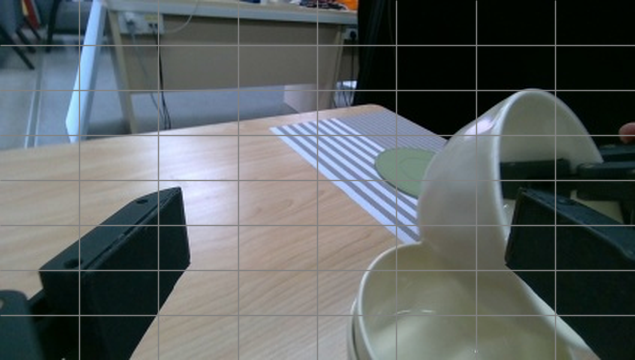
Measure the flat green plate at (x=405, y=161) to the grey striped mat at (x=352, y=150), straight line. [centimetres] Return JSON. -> {"value_cm": 8.7}
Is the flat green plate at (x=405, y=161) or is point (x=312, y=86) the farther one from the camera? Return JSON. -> {"value": "point (x=312, y=86)"}
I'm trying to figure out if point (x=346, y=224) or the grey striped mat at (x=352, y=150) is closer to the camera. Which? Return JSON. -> {"value": "point (x=346, y=224)"}
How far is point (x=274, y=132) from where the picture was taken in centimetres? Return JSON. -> {"value_cm": 56.4}
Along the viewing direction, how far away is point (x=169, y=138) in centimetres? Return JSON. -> {"value_cm": 50.0}
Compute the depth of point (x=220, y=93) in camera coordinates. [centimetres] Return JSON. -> {"value_cm": 251.8}
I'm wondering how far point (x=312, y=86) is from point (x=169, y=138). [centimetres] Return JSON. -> {"value_cm": 184.6}
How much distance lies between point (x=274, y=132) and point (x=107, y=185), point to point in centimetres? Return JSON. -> {"value_cm": 26.7}
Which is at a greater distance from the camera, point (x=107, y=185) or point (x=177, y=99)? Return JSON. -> {"value": "point (x=177, y=99)"}
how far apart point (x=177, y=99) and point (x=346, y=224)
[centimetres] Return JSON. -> {"value_cm": 226.7}
